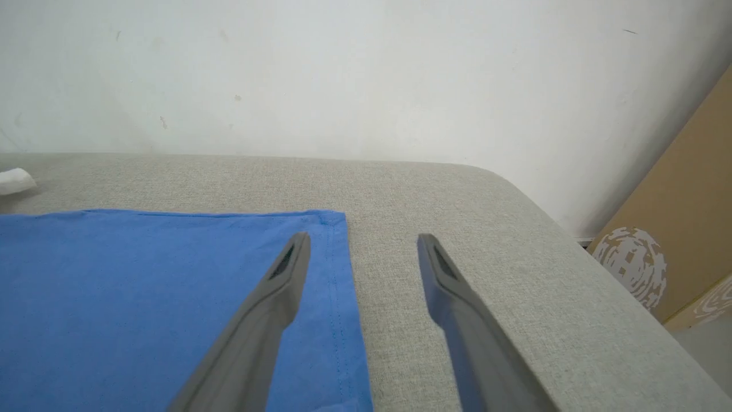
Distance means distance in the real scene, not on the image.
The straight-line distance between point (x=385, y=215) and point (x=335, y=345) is 0.15 m.
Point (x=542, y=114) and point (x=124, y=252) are 0.66 m apart.
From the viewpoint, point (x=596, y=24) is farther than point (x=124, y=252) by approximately 0.24 m.
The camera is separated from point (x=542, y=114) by 0.54 m.
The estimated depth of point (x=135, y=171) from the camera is 0.31 m.
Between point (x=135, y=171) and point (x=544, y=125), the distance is 0.67 m.
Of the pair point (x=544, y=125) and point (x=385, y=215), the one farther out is point (x=544, y=125).
